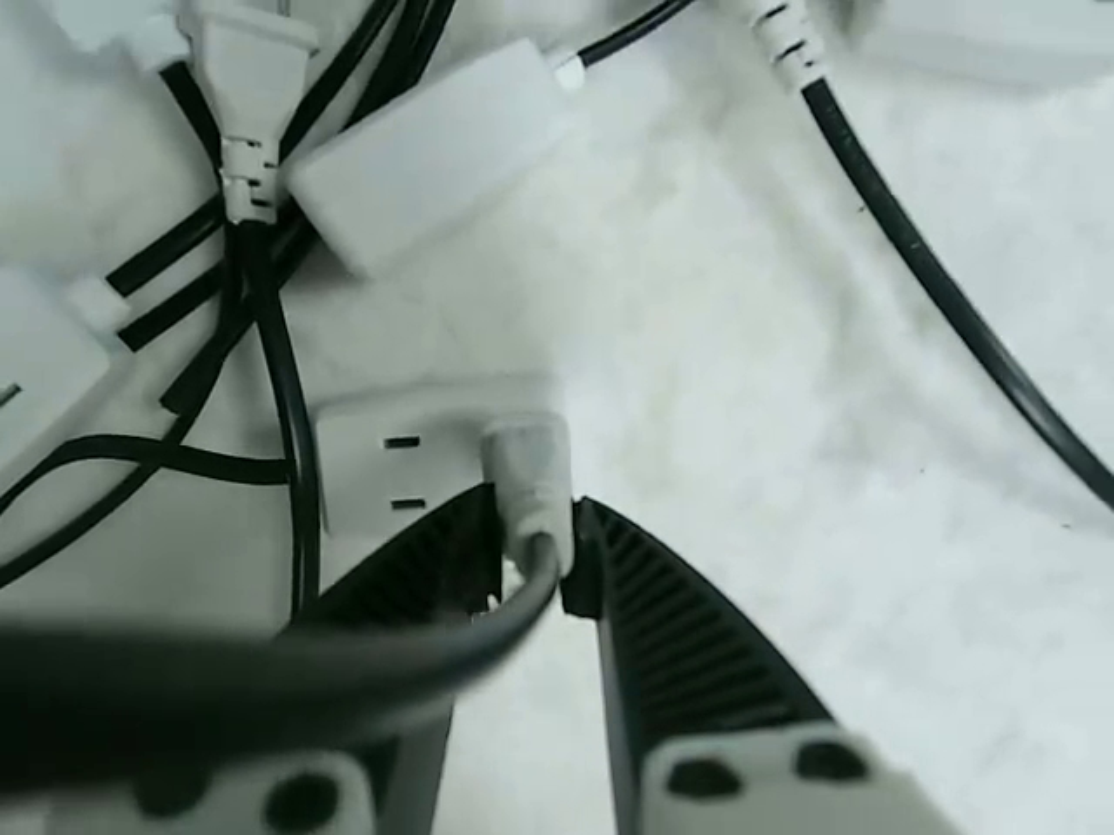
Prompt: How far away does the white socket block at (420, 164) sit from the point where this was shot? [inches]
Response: Roughly 5.2 in from the viewpoint.

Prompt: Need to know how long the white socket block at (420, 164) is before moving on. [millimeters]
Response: Estimated 48 mm.

